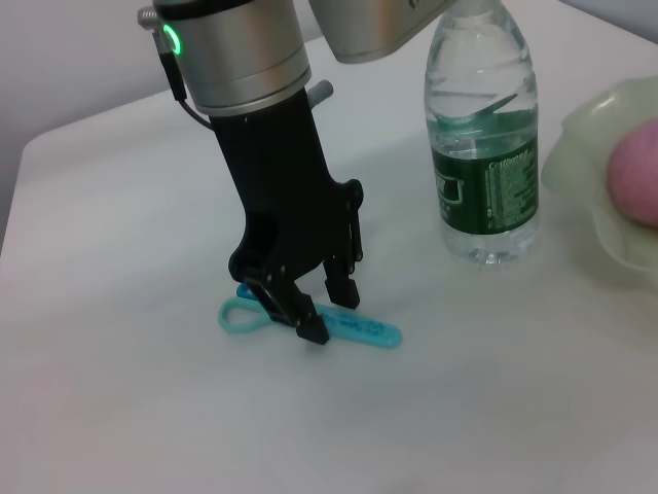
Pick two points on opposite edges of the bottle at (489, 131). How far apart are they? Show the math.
Real size ≈ 5.7 cm
Edges: (429, 132), (537, 131)
Size in the image = sqrt((537 - 429)^2 + (132 - 131)^2) = 108 px
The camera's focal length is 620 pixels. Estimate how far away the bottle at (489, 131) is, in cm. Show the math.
Depth = focal length * real size / size in the image = 620 * 5.7 / 108 = 32.7 cm
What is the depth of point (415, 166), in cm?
48.9
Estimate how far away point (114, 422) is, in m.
0.36
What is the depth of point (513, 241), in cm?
37.1
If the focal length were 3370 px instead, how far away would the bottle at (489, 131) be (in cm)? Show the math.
Depth = focal length * real size / size in the image = 3370 * 5.7 / 108 = 177.9 cm
